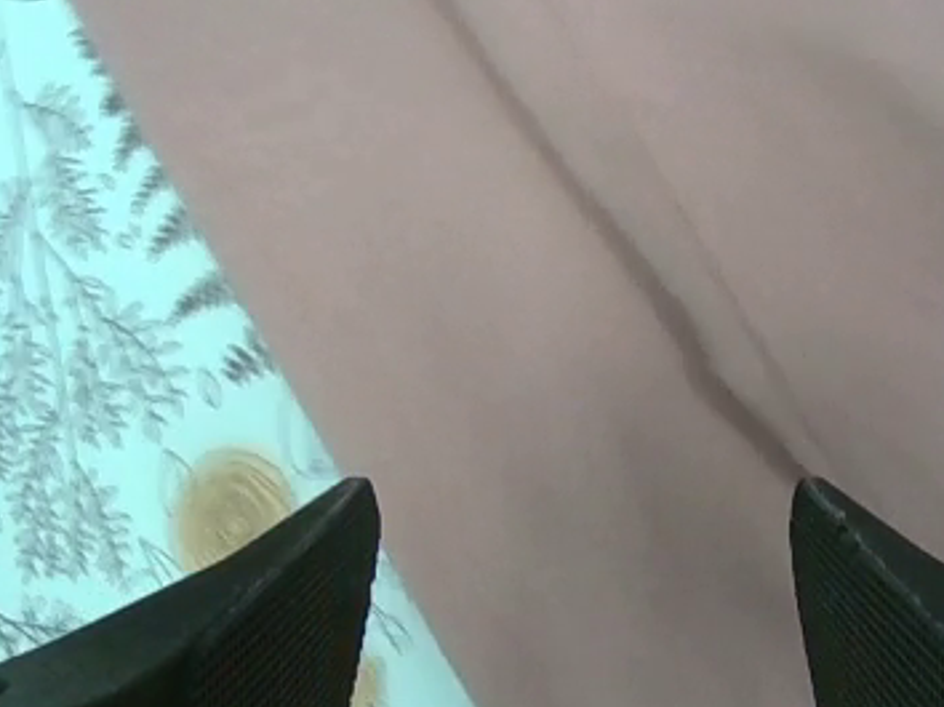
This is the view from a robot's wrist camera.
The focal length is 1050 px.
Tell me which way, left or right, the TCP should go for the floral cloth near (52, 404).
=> left
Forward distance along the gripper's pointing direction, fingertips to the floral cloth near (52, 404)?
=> 8.9 cm
